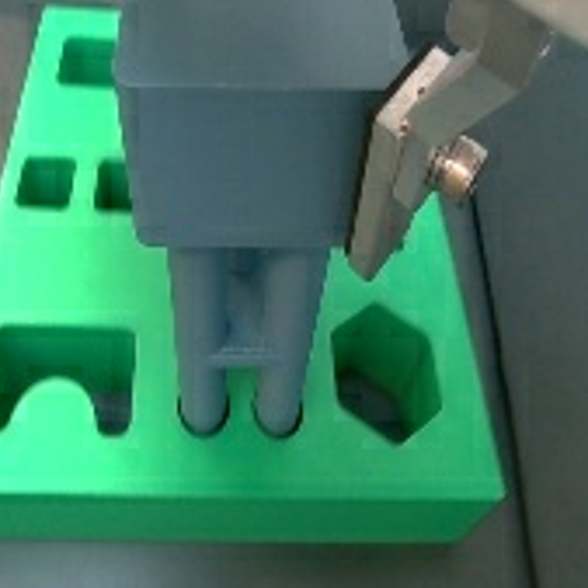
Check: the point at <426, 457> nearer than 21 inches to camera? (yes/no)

Yes

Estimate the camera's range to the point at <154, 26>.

4.8 inches

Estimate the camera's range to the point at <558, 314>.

12.1 inches

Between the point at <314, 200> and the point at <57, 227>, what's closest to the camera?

The point at <314, 200>

